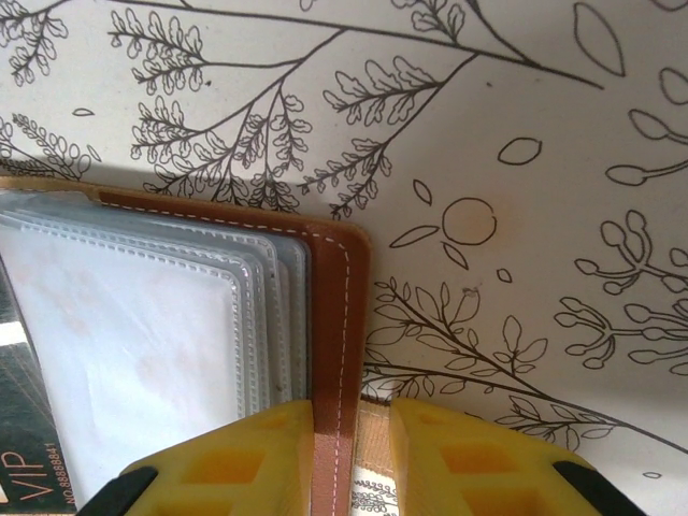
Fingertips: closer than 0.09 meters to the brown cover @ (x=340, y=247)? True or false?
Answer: True
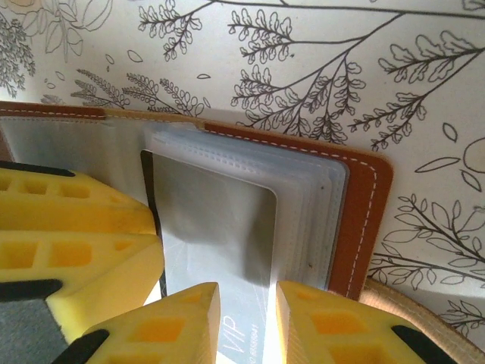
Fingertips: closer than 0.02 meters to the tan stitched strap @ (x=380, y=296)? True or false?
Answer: False
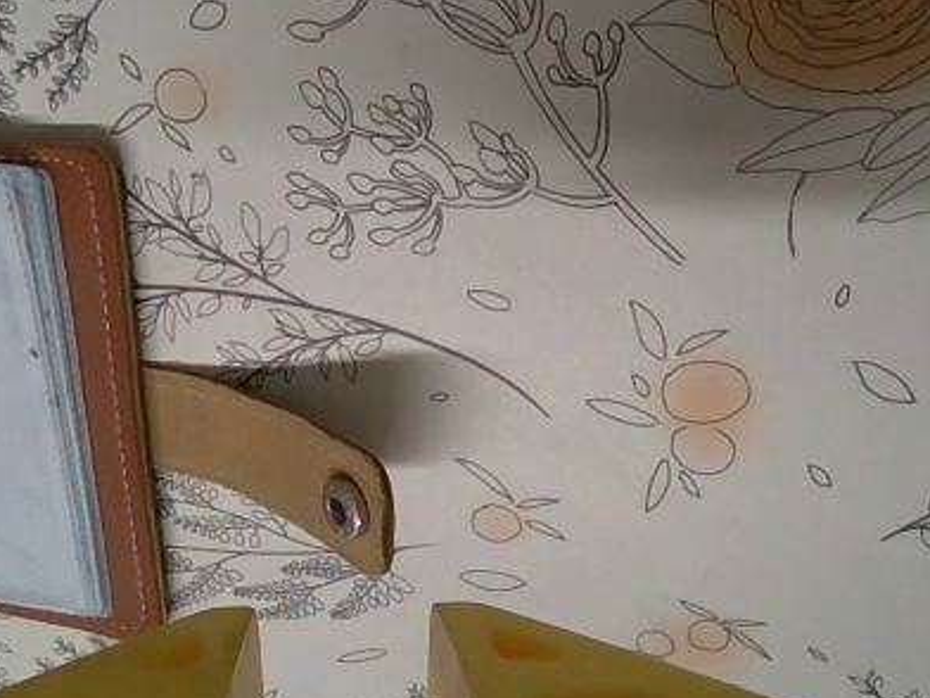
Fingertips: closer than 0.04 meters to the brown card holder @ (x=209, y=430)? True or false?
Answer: False
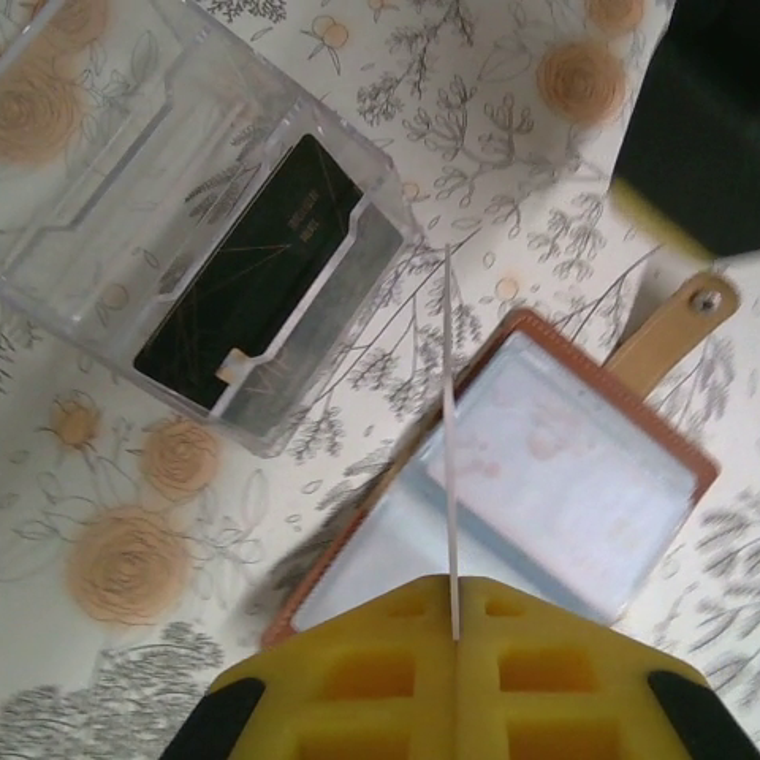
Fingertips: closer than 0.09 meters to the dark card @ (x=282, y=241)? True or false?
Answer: False
